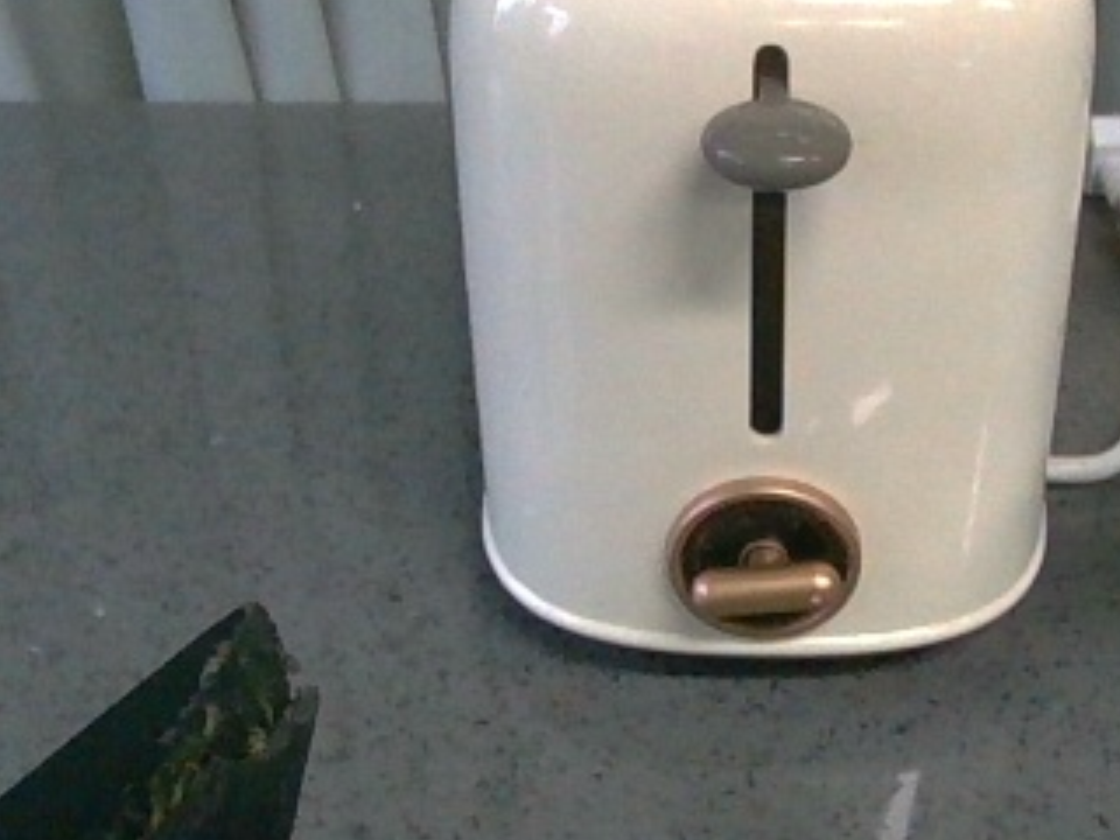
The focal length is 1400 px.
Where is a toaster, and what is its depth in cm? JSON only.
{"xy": [771, 127], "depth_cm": 22.1}
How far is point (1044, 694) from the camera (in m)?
0.309
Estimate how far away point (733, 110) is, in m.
0.225
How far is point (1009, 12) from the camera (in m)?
0.244
